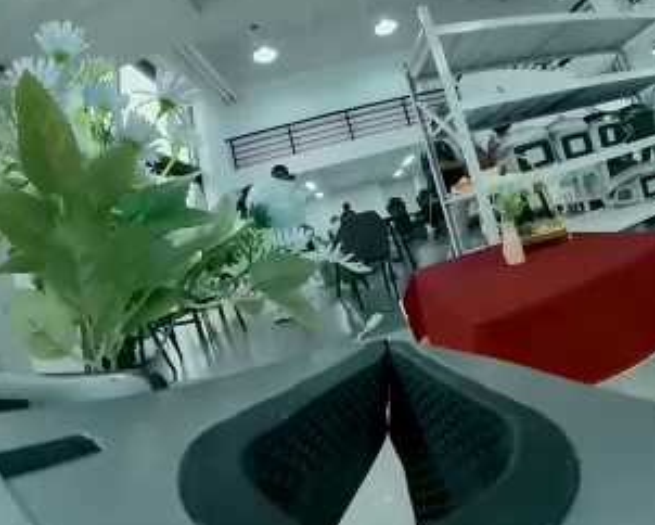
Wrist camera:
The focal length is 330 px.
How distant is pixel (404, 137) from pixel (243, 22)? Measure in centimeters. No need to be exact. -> ~463 cm
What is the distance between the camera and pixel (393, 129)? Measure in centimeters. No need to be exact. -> Pixel (393, 129) sits about 598 cm away.
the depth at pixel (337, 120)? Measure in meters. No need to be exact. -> I'd say 6.05 m.
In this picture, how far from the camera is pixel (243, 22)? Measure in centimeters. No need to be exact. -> 196 cm from the camera.
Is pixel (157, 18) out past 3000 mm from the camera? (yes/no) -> No
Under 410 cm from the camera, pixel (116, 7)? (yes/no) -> Yes
